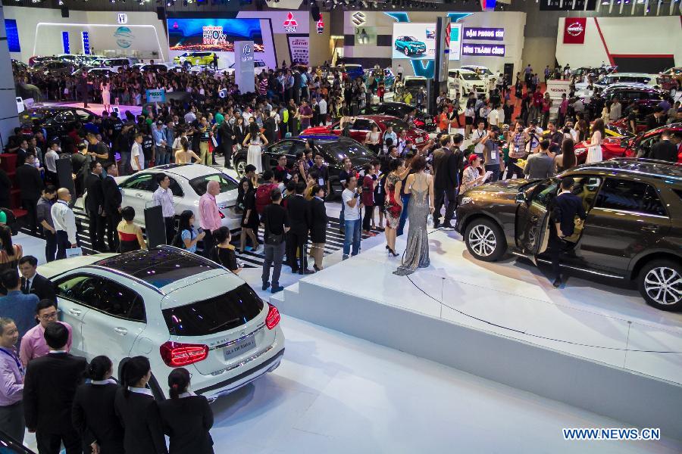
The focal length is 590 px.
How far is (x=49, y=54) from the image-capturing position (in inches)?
1645

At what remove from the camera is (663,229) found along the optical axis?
6883 mm

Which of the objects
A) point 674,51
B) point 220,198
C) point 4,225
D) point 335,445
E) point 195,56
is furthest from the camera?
point 195,56

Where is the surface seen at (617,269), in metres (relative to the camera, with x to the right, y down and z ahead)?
(3.42, 0.53, 7.35)

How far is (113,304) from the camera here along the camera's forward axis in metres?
5.77

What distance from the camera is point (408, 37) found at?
100 ft

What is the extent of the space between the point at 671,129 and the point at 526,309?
8.42 m

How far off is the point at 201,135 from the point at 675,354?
12.6 m

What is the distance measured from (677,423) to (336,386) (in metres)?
3.35

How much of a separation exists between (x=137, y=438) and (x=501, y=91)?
2489cm

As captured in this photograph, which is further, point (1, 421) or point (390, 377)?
point (390, 377)

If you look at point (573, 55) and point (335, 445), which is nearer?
point (335, 445)

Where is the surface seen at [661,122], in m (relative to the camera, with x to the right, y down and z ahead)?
(9.55, -3.11, 17.70)

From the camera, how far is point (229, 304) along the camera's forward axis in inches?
228

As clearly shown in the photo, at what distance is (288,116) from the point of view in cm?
1945

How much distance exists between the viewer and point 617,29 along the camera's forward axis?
33.5 meters

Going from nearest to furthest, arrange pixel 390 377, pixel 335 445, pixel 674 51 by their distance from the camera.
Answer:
pixel 335 445 < pixel 390 377 < pixel 674 51

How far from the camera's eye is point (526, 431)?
18.9 ft

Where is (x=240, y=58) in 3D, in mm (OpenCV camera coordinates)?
(-3931, -6602, 23250)

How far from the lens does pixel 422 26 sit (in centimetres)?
2991

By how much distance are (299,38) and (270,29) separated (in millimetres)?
2017

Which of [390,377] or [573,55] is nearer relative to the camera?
[390,377]

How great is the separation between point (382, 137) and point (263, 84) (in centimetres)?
1326
